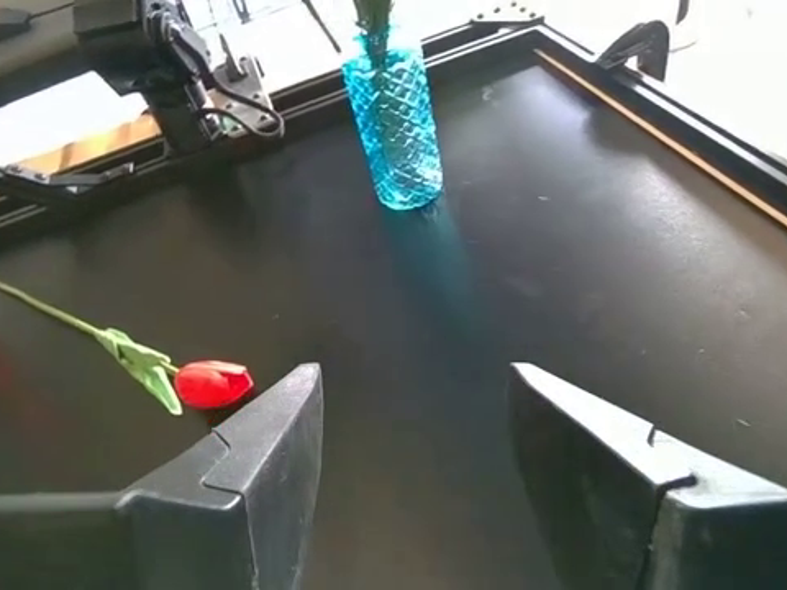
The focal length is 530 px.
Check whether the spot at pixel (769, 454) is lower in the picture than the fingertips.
Yes
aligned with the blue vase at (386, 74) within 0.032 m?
No
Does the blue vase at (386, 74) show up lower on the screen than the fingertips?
No
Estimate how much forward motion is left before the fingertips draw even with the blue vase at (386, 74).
~28.7 cm
